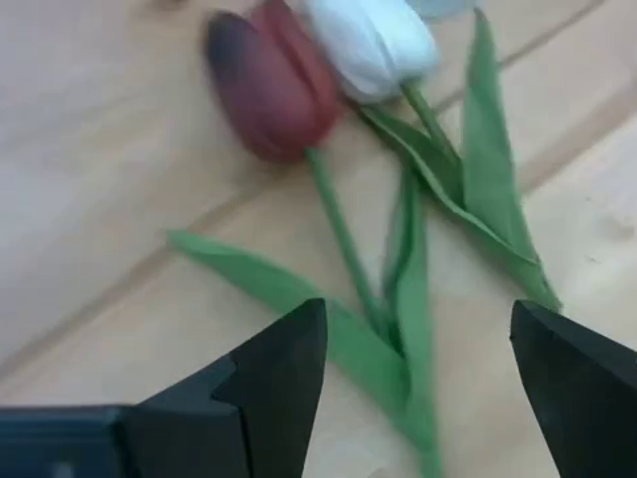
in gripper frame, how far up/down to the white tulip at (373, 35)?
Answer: Move 70 mm up.
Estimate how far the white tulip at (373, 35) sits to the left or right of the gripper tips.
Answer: About 13 mm left.
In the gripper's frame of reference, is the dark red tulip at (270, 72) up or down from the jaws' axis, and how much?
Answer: It's 59 mm up.
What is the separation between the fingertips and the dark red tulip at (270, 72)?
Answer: Distance is 83 mm.
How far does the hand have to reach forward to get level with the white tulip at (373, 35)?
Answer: 48 mm.
